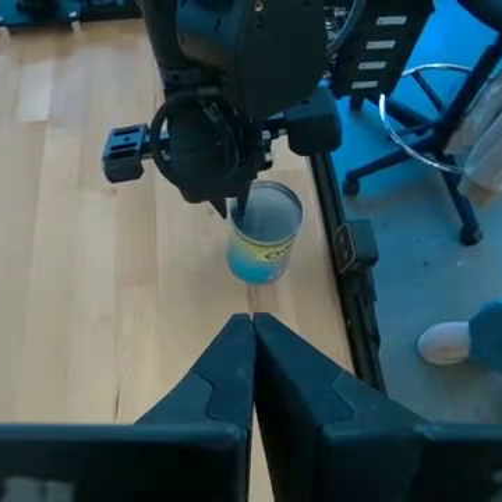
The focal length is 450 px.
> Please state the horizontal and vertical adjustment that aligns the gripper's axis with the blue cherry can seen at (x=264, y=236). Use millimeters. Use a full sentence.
To line the gripper up with the blue cherry can seen at (x=264, y=236) in its own frame, it should move 43 mm right and 69 mm down.
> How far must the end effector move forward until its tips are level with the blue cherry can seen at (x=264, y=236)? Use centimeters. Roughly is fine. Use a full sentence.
The along-axis distance from the fingertips to the blue cherry can seen at (x=264, y=236) works out to 30 cm.
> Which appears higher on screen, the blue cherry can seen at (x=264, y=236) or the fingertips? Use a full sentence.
In the photo, the blue cherry can seen at (x=264, y=236) appears higher than the fingertips.
